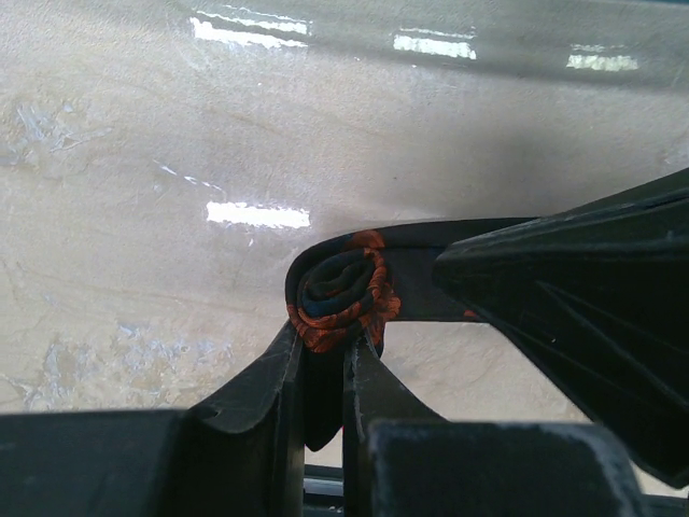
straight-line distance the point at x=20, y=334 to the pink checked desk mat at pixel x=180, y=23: pink checked desk mat not found
depth reading for the point at x=598, y=80: 16.7 cm
the point at x=599, y=380 distance from lens: 10.4 cm
small coil (x, y): x=342, y=289
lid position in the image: not found
